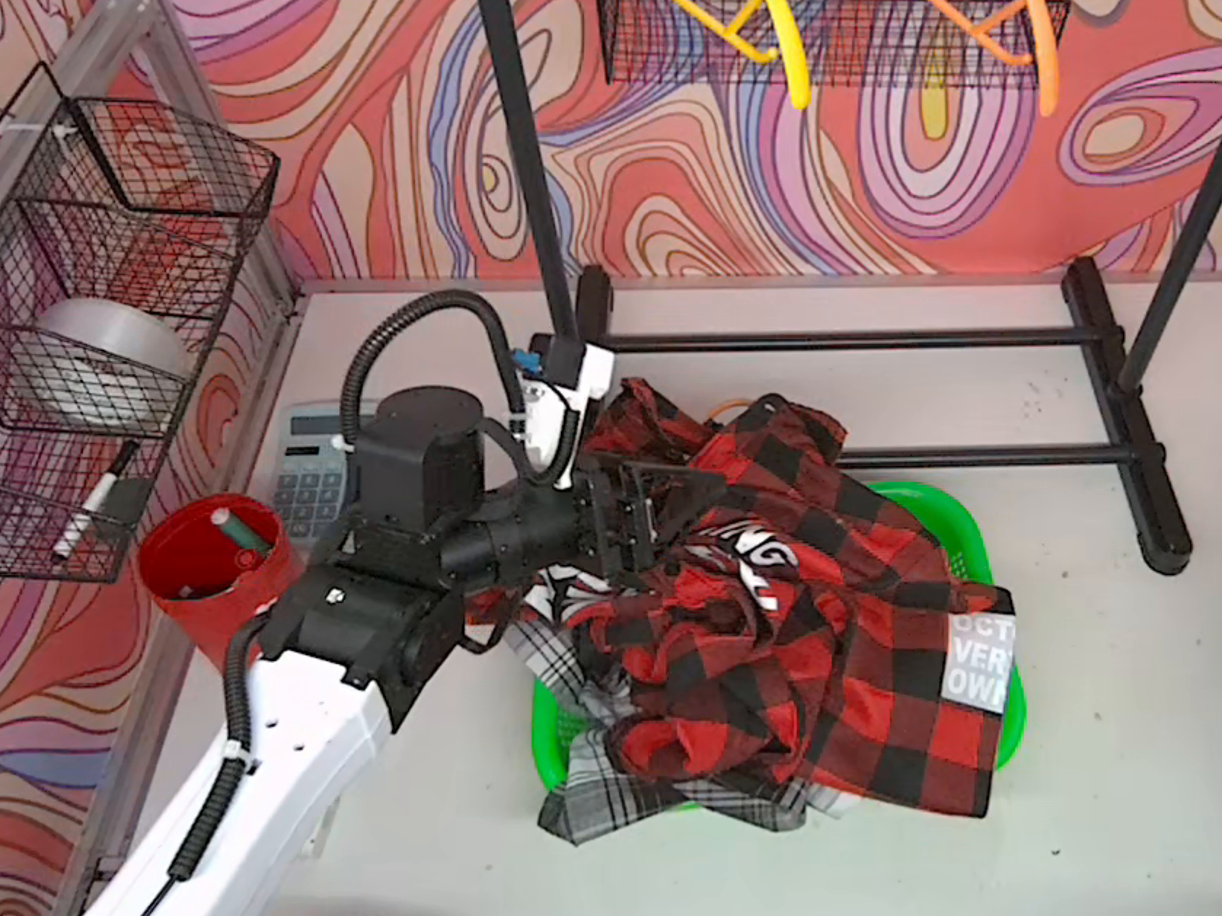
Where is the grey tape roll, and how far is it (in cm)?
(121, 364), 71.4 cm
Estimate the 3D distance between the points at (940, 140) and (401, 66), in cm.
55.6
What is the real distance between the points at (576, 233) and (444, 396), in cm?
64.1
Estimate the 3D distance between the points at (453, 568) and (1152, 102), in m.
0.862
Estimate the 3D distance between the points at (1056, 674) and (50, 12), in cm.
101.3
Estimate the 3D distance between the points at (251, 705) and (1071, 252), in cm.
100.4
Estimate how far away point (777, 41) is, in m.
0.612
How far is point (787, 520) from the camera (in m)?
0.790
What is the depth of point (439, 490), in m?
0.575
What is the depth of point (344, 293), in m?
1.257
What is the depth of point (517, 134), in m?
0.815
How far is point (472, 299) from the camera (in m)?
0.571
